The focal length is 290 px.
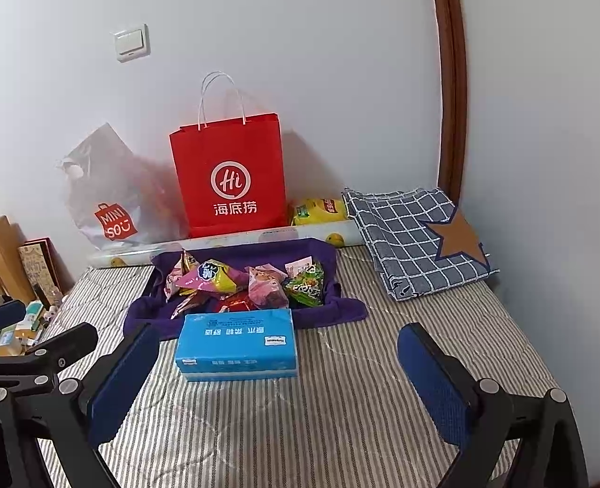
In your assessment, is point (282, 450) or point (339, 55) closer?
point (282, 450)

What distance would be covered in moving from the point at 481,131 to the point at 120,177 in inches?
32.73

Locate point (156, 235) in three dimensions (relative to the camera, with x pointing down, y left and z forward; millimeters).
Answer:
(-19, 323, 600)

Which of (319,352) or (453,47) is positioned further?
(453,47)

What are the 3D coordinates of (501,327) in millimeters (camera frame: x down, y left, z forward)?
(143, -352, 398)

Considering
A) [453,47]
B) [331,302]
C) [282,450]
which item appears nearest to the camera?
[282,450]

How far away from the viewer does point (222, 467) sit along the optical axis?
24.8 centimetres

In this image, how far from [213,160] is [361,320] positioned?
0.417 metres

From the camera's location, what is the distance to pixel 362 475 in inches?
9.36

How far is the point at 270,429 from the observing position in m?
0.296

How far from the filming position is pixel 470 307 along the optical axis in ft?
1.481

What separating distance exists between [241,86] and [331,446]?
2.300 ft

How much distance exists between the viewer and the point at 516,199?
1.614 ft

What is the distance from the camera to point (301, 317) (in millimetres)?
427

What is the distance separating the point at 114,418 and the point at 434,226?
65.9 centimetres

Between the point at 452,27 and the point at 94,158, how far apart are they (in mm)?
894

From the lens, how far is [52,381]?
8.4 cm

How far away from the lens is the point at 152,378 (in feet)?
1.151

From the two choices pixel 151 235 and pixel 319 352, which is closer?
pixel 319 352

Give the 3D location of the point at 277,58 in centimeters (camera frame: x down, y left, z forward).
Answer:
(-42.9, 4.5, 57.1)

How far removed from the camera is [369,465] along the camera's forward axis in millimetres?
248

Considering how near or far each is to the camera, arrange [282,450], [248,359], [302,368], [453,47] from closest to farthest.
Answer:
1. [282,450]
2. [248,359]
3. [302,368]
4. [453,47]

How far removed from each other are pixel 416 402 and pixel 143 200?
619mm
